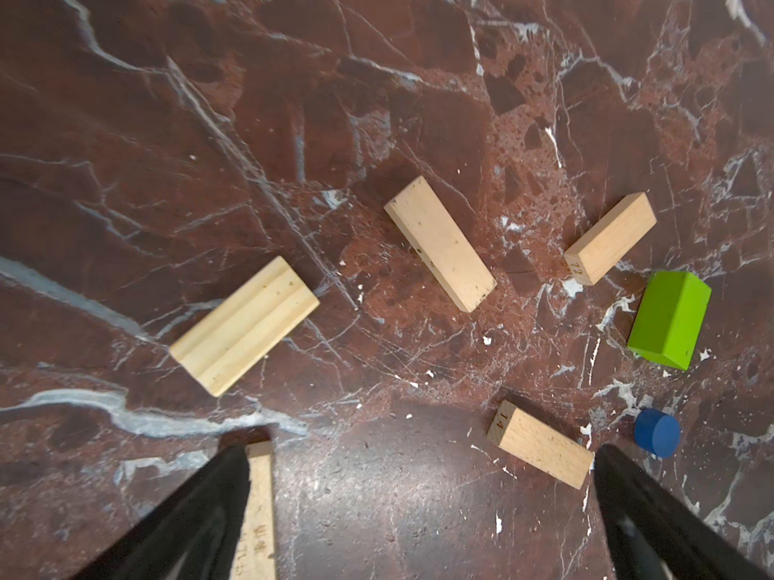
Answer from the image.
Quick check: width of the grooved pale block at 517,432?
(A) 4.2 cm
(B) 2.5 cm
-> B
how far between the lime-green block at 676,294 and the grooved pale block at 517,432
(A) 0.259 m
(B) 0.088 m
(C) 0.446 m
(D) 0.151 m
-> D
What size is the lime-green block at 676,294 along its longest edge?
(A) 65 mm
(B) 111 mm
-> A
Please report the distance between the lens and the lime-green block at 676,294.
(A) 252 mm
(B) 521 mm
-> A
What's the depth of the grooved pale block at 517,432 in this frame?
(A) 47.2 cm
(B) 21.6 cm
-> B
